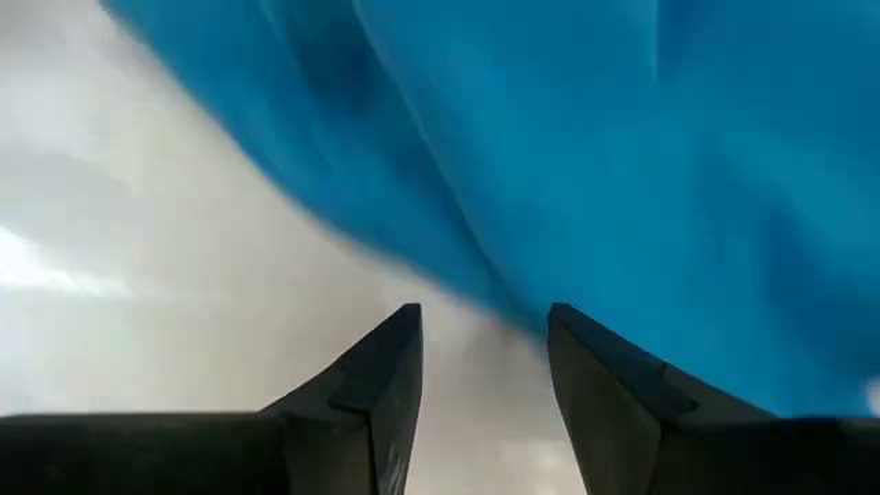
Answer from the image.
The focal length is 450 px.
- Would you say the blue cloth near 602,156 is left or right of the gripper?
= right
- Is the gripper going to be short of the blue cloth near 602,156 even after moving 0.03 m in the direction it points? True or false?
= True.
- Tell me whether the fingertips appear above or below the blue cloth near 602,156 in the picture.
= Below.
